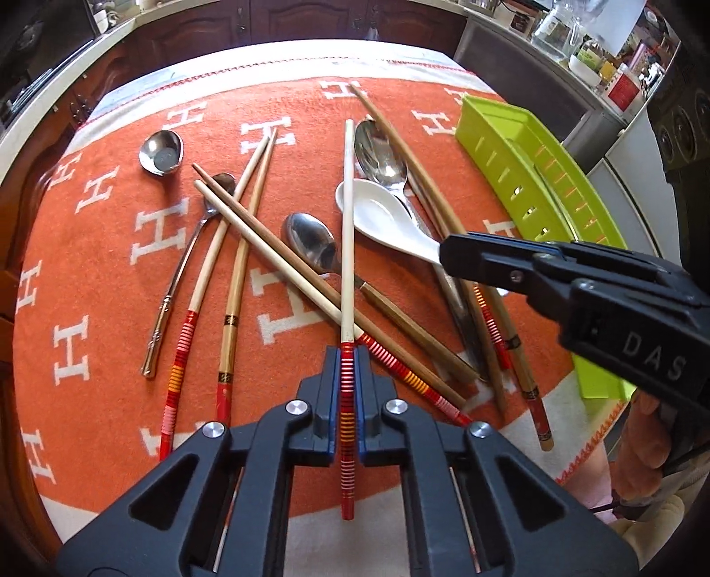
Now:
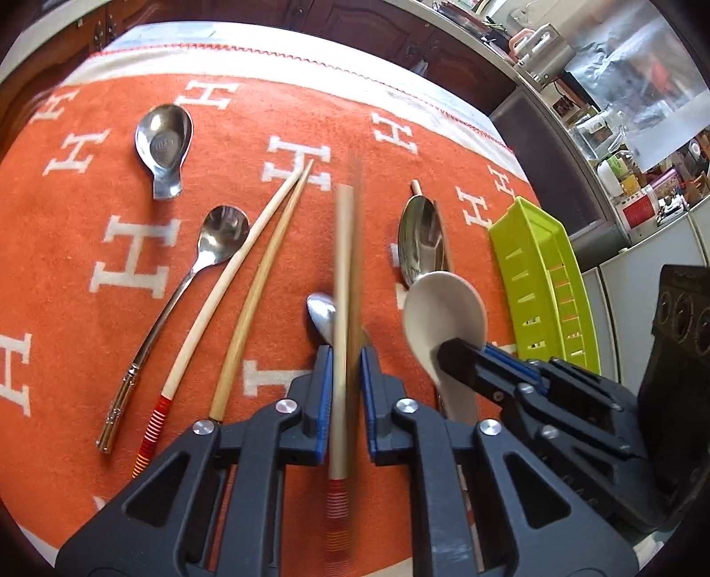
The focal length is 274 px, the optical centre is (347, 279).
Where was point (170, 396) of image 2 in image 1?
[196, 310]
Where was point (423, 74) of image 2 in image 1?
[376, 39]
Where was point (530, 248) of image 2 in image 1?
[491, 134]
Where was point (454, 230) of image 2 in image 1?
[415, 141]
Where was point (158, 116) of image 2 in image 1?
[153, 142]
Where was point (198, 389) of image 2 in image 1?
[217, 301]
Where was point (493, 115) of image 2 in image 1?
[457, 53]
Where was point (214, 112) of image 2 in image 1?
[194, 125]
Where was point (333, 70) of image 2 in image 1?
[280, 63]
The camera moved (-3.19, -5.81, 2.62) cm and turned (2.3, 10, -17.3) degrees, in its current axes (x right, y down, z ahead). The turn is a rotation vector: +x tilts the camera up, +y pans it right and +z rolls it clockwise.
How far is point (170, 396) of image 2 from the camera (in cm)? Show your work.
In image 1: (196, 310)
Lens distortion: too large to triangulate
Depth: about 9.2 cm
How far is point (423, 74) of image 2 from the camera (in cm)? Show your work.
In image 1: (376, 39)
Lens distortion: too large to triangulate
Depth: about 68.9 cm
